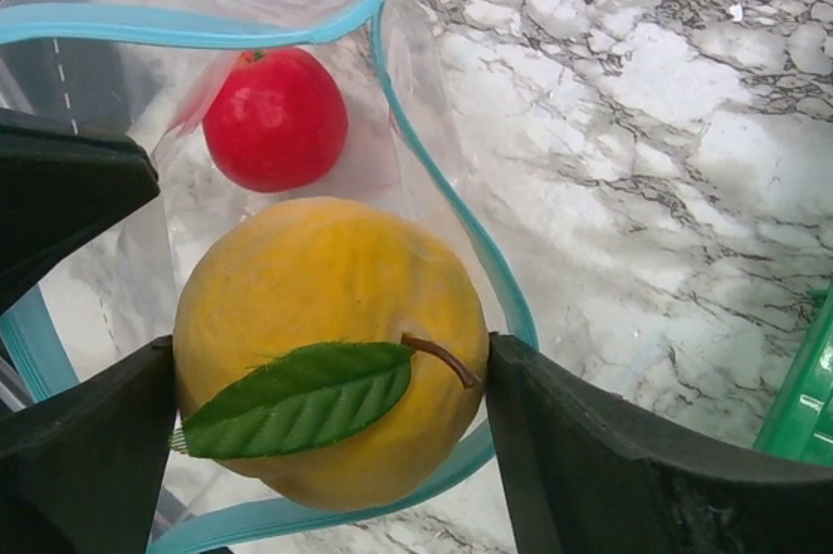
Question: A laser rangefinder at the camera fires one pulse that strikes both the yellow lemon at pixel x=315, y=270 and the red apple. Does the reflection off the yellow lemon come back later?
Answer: no

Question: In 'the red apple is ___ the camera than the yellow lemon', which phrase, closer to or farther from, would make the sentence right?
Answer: farther from

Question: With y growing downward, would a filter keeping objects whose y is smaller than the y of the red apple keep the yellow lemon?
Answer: no

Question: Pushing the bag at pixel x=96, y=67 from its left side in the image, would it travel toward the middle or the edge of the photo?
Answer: the middle

